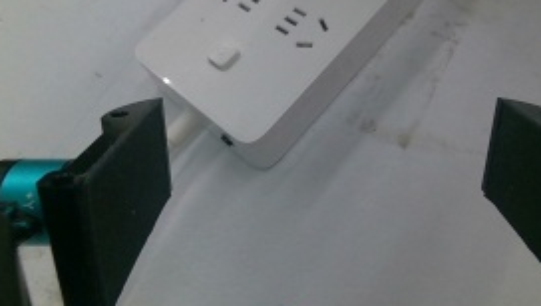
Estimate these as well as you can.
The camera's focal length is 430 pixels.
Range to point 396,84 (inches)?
approximately 8.2 inches

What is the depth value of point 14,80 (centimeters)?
approximately 26.2 centimeters

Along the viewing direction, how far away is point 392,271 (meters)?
approximately 0.176 meters

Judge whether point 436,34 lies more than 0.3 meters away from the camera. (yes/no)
no

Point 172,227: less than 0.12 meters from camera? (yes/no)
no

